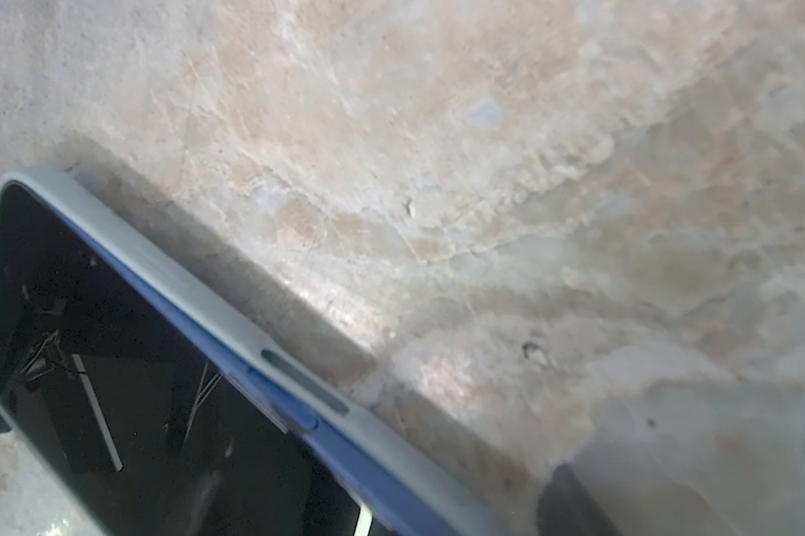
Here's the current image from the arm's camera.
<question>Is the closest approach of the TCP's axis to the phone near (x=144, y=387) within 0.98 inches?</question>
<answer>no</answer>
